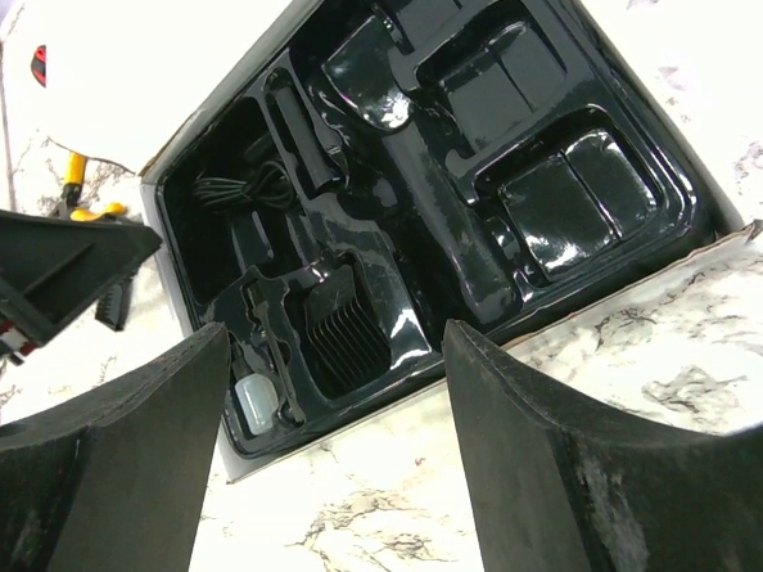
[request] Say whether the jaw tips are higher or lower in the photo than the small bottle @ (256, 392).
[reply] higher
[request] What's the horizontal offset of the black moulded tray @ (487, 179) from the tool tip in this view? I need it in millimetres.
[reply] 61 mm to the right
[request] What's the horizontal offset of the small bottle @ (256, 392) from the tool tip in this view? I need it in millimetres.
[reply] 48 mm to the left
